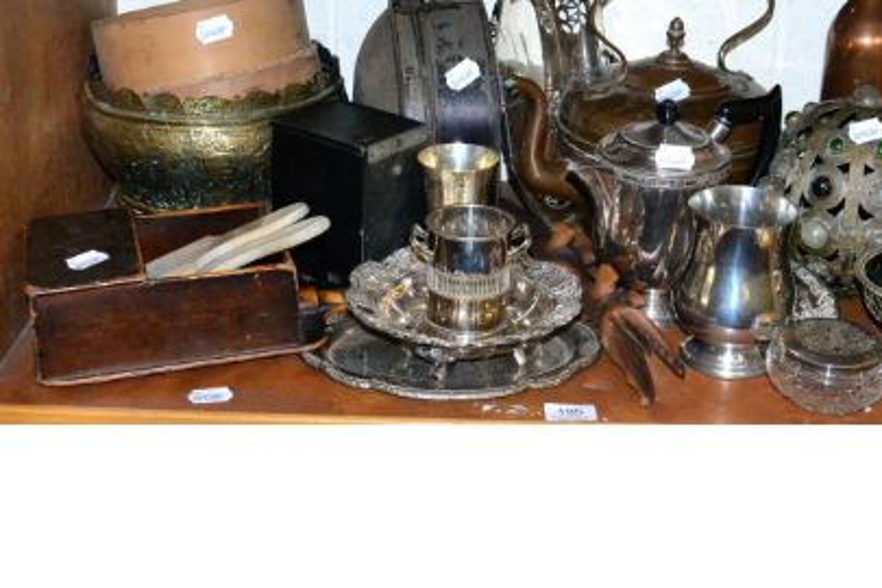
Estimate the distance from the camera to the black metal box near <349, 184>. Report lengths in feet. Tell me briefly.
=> Approximately 5.4 feet.
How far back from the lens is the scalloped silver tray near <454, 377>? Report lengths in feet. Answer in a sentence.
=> The scalloped silver tray near <454, 377> sits about 5.2 feet away.
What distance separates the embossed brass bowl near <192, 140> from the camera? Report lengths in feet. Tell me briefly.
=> Somewhere near 5.6 feet.
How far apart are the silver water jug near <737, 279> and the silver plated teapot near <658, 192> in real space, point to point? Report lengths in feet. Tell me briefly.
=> approx 0.4 feet
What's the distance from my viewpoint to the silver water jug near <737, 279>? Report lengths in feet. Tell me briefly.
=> Close to 5.2 feet.
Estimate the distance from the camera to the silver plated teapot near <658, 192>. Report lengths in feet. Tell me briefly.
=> Somewhere near 5.4 feet.
